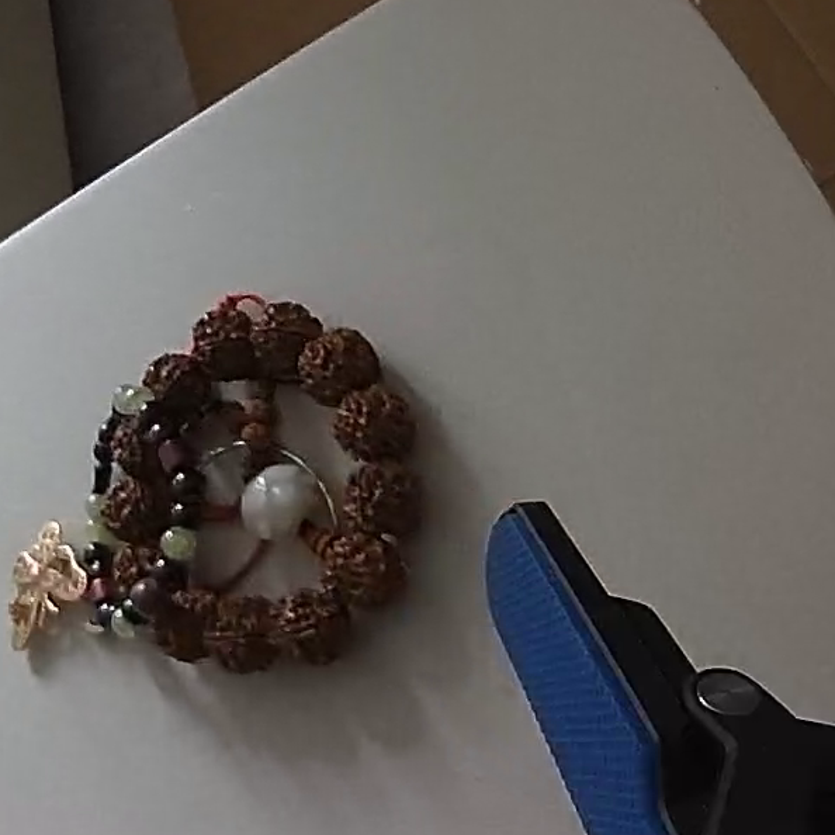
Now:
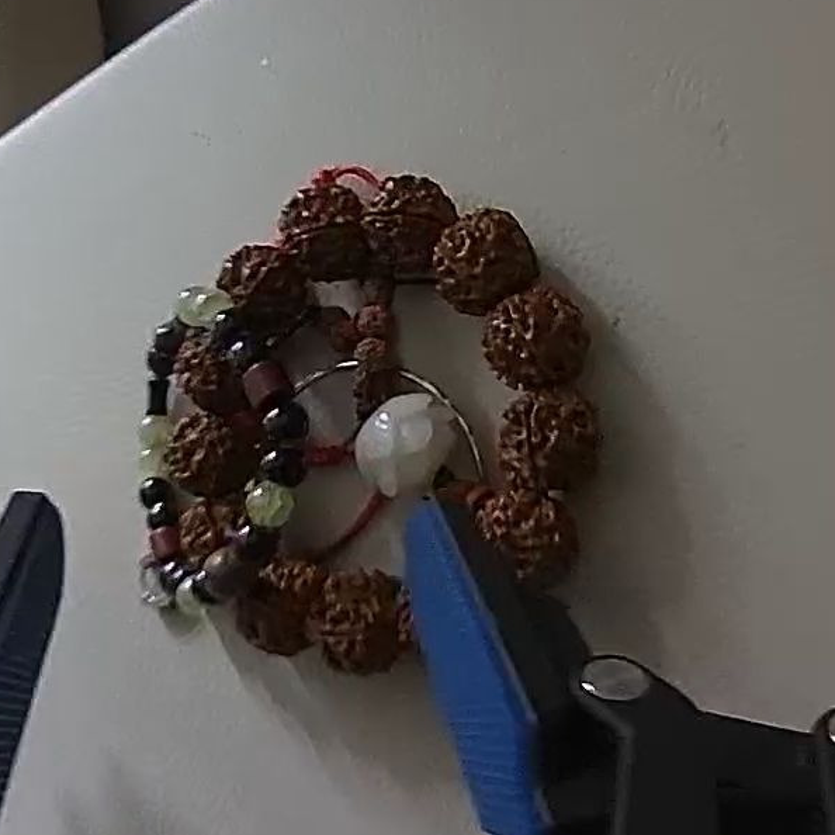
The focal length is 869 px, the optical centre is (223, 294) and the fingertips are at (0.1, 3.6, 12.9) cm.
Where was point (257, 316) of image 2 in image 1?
[172, 407]
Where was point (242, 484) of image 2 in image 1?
[158, 531]
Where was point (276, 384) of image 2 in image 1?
[182, 455]
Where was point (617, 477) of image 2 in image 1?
[437, 526]
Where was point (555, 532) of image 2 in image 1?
[381, 562]
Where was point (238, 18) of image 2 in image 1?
[170, 170]
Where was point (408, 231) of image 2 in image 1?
[282, 344]
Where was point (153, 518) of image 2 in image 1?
[92, 572]
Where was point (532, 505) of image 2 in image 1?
[365, 543]
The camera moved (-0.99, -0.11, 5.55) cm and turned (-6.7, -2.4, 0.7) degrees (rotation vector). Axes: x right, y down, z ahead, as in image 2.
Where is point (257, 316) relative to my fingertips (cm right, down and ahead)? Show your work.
In image 1: (172, 407)
Lens distortion: small
With the camera's turn undone = (172, 407) rotated by (6.7, 2.4, -0.7) degrees = (210, 305)
Parallax in x = 210 - 257 = -47 px
Pixels from centre = 210 - 223 = -13 px
Depth = (focal length · move right - pixels from centre · move ahead) / parallax = (869 · (-0.99) - (-13) · 5.55) / (-47) = (-860.31 - (-72.15)) / (-47) = -788.16 / (-47) = 16.8 cm
Right of the camera = (x - centre x) · depth / focal length = (257 - 223) · 16.8 / 869 = 0.7 cm
Down from the camera = (y - centre y) · depth / focal length = (316 - 294) · 16.8 / 869 = 0.4 cm
Offset = (right, down, depth) - fingertips = (0.7, 0.4, 16.8) - (0.1, 3.6, 12.9) = (0.6, -3.2, 3.9) cm
Between the fingers? no
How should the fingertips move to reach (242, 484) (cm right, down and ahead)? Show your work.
In image 1: (158, 531)
Lens distortion: too large to triangulate
Depth ≈ 16.5 cm
Right of the camera = (x - centre x) · depth / focal length = (242 - 223) · 16.5 / 869 = 0.4 cm
Down from the camera = (y - centre y) · depth / focal length = (484 - 294) · 16.5 / 869 = 3.6 cm
Offset = (right, down, depth) - fingertips = (0.4, 3.6, 16.5) - (0.1, 3.6, 12.9) = (0.3, 0.0, 3.6) cm
Between the fingers? no
